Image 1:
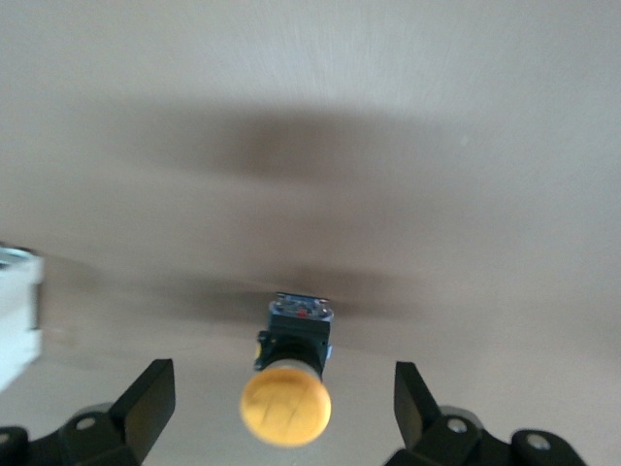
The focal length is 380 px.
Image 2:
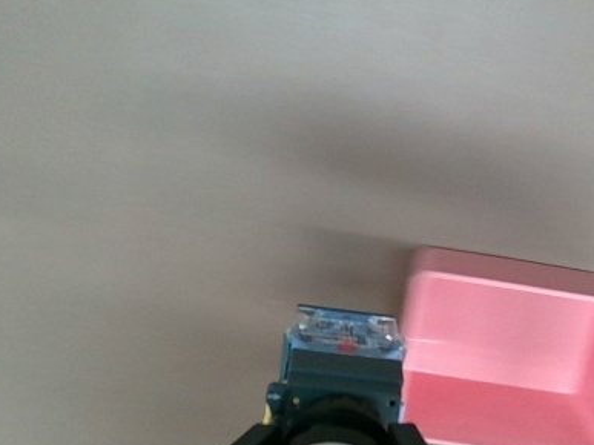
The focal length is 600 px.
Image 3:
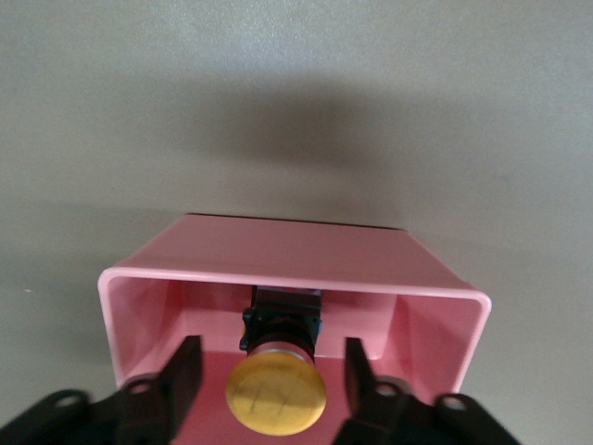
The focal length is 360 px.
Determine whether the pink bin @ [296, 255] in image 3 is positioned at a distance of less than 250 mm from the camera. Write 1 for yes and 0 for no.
1

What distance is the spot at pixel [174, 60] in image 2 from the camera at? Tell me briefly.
375 mm or so.

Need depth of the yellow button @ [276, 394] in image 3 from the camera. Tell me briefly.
Looks like 132 mm.

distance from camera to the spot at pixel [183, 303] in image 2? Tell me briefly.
The depth is 419 mm.

